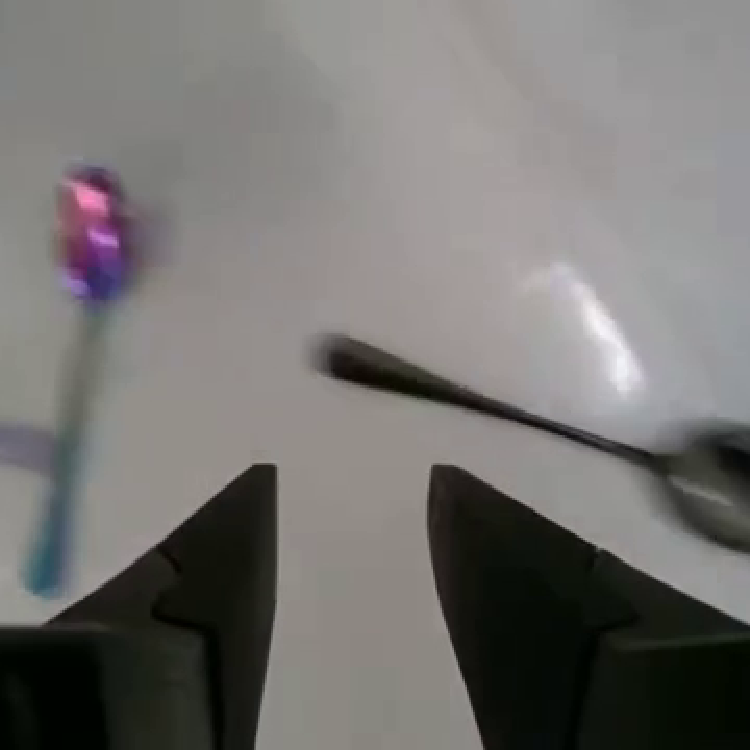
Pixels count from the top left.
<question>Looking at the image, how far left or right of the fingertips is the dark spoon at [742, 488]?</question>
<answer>Right: 13.9 centimetres</answer>
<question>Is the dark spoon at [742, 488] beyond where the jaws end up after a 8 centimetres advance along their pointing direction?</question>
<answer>Yes</answer>
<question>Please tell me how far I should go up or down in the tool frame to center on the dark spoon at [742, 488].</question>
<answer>Down: 5.7 centimetres</answer>
